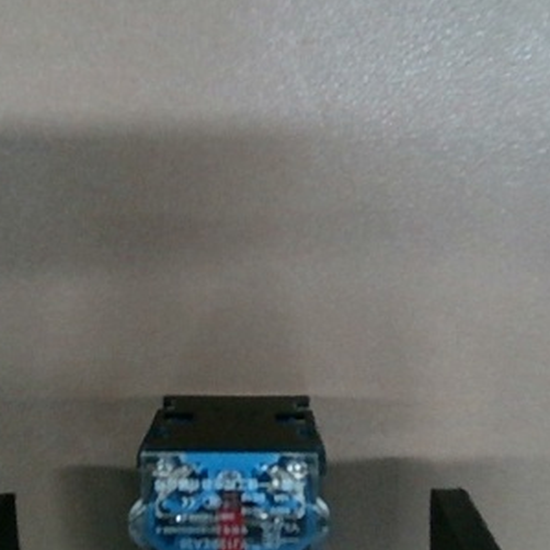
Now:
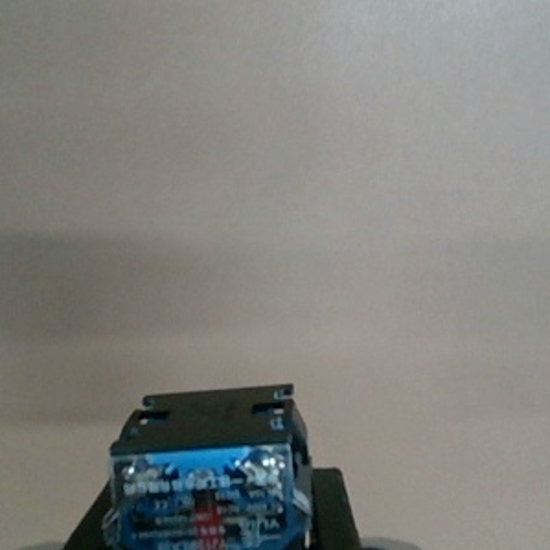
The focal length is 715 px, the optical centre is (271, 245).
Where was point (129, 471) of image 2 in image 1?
moved
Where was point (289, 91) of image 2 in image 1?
[191, 109]
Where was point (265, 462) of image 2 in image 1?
moved
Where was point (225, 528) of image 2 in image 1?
moved
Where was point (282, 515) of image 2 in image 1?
moved
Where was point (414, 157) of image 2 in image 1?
[421, 224]
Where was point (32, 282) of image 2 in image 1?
out of view
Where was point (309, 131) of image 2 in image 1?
[230, 180]
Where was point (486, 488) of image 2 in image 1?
out of view
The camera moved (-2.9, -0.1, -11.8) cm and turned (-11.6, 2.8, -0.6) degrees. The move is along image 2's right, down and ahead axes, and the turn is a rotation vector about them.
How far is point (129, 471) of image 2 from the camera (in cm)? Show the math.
In image 1: it moved, so can't triangulate
Estimated depth ~ 12.2 cm
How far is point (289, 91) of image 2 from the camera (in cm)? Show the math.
In image 1: (191, 109)
Lens distortion: small
Corrected for the turn = (191, 109) rotated by (11.6, -2.8, 0.6) degrees = (151, -52)
Disparity in y = -52 - 91 = -143 px
Pixels from centre = -52 - 245 = -297 px
Depth = (focal length * move down - pixels from centre * move ahead) / disparity = (715 * (-0.1) - (-297) * (-11.8)) / (-143) = (-71.5 - 3504.6) / (-143) = -3576.1 / (-143) = 25.0 cm
